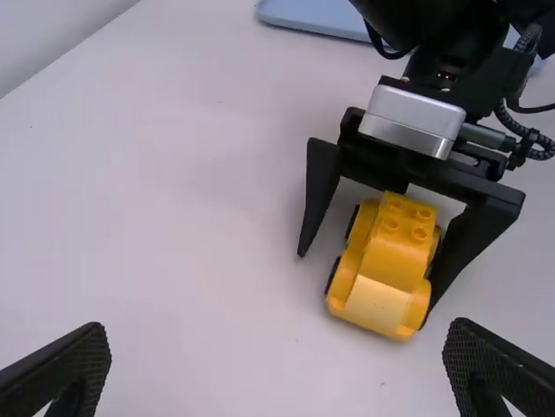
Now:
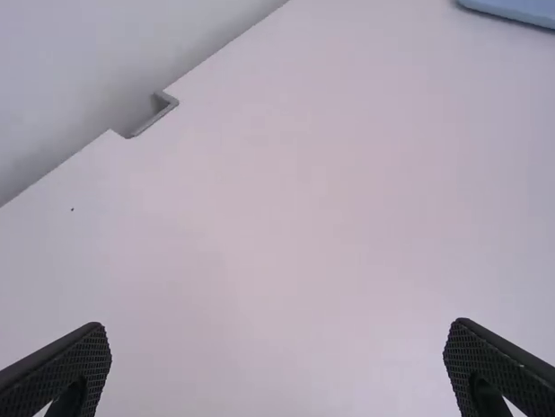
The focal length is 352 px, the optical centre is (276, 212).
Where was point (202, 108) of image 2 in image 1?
[6, 146]
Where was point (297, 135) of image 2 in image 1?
[117, 157]
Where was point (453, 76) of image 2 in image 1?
[263, 82]
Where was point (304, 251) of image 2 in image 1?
[132, 269]
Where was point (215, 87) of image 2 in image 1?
[22, 122]
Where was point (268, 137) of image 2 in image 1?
[85, 164]
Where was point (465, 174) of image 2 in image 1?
[280, 165]
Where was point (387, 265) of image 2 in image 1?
[216, 262]
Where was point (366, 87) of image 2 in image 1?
[185, 102]
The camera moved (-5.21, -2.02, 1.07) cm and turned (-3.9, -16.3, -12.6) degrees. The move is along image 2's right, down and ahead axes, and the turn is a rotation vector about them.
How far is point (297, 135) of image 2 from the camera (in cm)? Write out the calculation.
Match in image 1: (117, 157)
Lens distortion: small
Corrected for the turn = (117, 157) rotated by (3.9, 16.3, 12.6) degrees = (241, 116)
Disparity in x = 241 - 297 = -56 px
Pixels from centre = 241 - 276 = -35 px
Depth = (focal length · move right - pixels from centre · move ahead) / disparity = (352 · (-5.21) - (-35) · 1.07) / (-56) = (-1833.92 - (-37.45)) / (-56) = -1796.47 / (-56) = 32.1 cm
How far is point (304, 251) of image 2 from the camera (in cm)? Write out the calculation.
Match in image 1: (132, 269)
Lens distortion: small
Corrected for the turn = (132, 269) rotated by (3.9, 16.3, 12.6) degrees = (234, 222)
Disparity in x = 234 - 304 = -70 px
Pixels from centre = 234 - 276 = -42 px
Depth = (focal length · move right - pixels from centre · move ahead) / disparity = (352 · (-5.21) - (-42) · 1.07) / (-70) = (-1833.92 - (-44.94)) / (-70) = -1788.98 / (-70) = 25.6 cm
